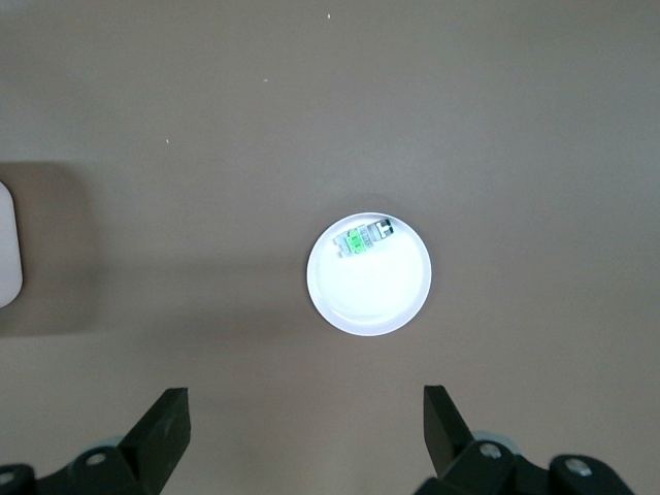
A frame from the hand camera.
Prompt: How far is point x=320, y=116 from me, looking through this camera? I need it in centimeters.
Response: roughly 58.0 centimeters

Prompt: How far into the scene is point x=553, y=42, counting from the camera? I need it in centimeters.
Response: roughly 57.8 centimeters

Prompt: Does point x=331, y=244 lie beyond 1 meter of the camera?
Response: no

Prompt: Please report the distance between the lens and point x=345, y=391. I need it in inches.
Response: roughly 24.6 inches

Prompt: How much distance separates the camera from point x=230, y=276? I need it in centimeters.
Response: roughly 60.1 centimeters

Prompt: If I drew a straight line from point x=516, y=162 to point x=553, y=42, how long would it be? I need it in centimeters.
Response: roughly 17.9 centimeters

